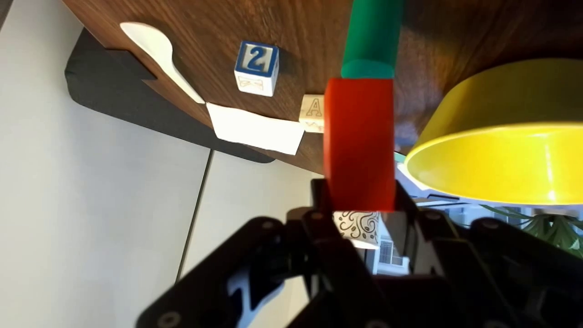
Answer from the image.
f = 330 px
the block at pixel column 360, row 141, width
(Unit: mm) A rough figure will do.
31 millimetres.
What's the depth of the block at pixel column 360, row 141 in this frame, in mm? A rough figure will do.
151 millimetres.
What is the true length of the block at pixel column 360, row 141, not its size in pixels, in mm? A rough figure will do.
60 millimetres.
